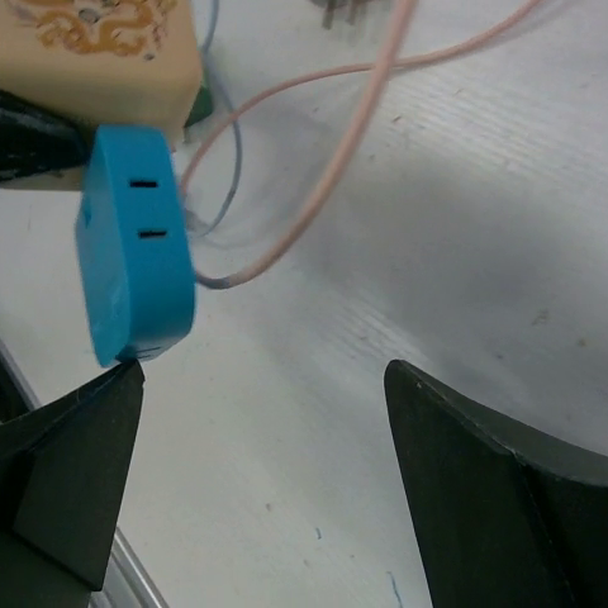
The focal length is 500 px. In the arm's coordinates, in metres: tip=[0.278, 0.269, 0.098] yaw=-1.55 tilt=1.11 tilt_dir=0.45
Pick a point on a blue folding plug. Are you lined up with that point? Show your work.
Blue folding plug: at (137, 272)
Where the gripper would land if lowered straight down: (392, 363)
Gap right in the image: about 0.004 m
Gap up in the image: about 0.024 m
Image right, in the arm's axes = (cos(yaw), sin(yaw)) = (cos(-1.55), sin(-1.55)) = (0.021, -1.000)
Image up, in the arm's axes = (-sin(yaw), cos(yaw)) = (1.000, 0.021)
Move = gap right * image right + gap up * image up = 0.004 * (0.021, -1.000) + 0.024 * (1.000, 0.021) = (0.024, -0.003) m
Target = tip + move = (0.278, 0.269) + (0.024, -0.003) = (0.302, 0.266) m
Distance to move = sqrt(0.024^2 + (-0.003)^2) = 0.024 m
Lined up (within 0.02 m)? 0.024 >= 0.02, so no
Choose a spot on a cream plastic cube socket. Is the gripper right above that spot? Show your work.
Cream plastic cube socket: at (98, 62)
Where the gripper would land if lowered straight down: (392, 363)
Gap right in the image: about -0.002 m
Gap up in the image: about 0.072 m
Image right, in the arm's axes = (cos(yaw), sin(yaw)) = (cos(-1.55), sin(-1.55)) = (0.021, -1.000)
Image up, in the arm's axes = (-sin(yaw), cos(yaw)) = (1.000, 0.021)
Move = gap right * image right + gap up * image up = -0.002 * (0.021, -1.000) + 0.072 * (1.000, 0.021) = (0.072, 0.004) m
Target = tip + move = (0.278, 0.269) + (0.072, 0.004) = (0.350, 0.273) m
Distance to move = sqrt(0.072^2 + 0.004^2) = 0.072 m
Lined up (within 0.02 m)? 0.072 >= 0.02, so no
